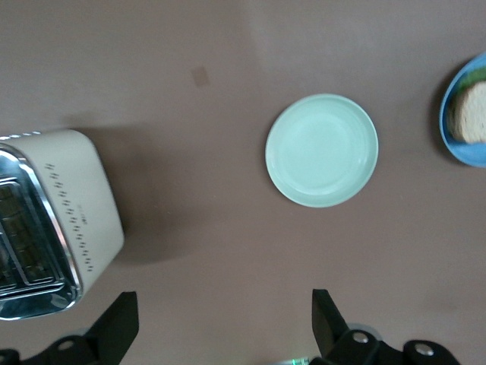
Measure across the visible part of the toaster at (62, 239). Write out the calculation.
Real span ≈ 27.2 cm
Endpoints: (62, 131), (62, 310)
Span in the image = 310 - 131 = 179 px
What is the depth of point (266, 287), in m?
0.620
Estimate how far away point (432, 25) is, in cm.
48.5
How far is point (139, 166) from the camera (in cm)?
54.1
